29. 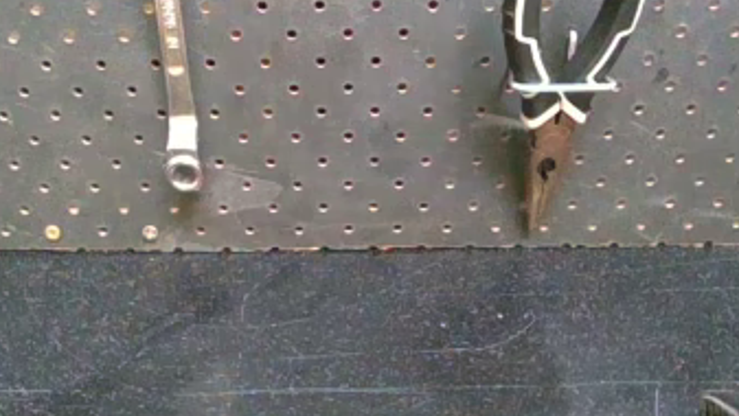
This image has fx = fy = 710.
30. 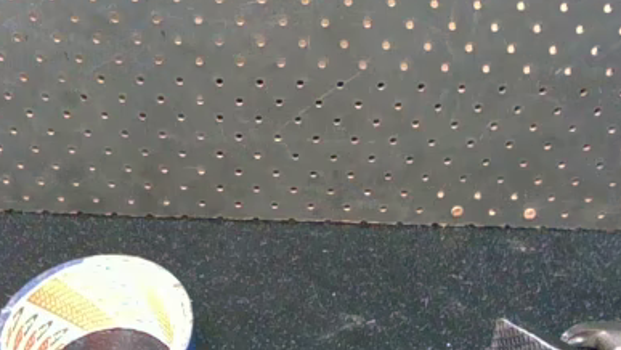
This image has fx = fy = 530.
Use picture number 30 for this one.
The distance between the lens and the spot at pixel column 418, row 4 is 317 millimetres.
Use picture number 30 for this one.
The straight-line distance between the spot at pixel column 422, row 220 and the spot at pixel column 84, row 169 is 243 millimetres.
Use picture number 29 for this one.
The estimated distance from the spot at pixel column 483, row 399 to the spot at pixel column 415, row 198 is 112 millimetres.
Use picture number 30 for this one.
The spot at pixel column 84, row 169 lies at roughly 354 millimetres from the camera.
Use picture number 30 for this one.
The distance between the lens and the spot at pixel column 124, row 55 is 319 millimetres.
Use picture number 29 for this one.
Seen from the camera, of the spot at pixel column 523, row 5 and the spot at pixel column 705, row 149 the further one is the spot at pixel column 705, row 149.
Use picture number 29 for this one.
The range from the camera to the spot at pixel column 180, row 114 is 337 millimetres.
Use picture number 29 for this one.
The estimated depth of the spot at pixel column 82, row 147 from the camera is 346 millimetres.
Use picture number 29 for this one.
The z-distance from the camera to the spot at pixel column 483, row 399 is 299 millimetres.
